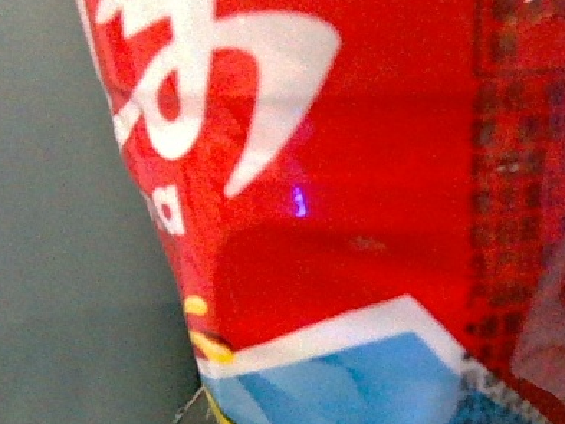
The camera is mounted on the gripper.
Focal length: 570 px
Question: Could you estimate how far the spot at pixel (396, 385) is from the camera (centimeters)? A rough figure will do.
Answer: 6 cm

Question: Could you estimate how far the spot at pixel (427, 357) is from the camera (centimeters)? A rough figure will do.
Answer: 6 cm

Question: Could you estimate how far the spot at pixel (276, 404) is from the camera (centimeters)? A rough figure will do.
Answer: 6 cm

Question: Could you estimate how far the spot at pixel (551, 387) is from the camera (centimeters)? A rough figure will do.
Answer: 6 cm

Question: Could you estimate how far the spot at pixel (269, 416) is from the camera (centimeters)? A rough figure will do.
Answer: 6 cm

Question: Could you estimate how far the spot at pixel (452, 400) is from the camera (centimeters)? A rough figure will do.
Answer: 6 cm

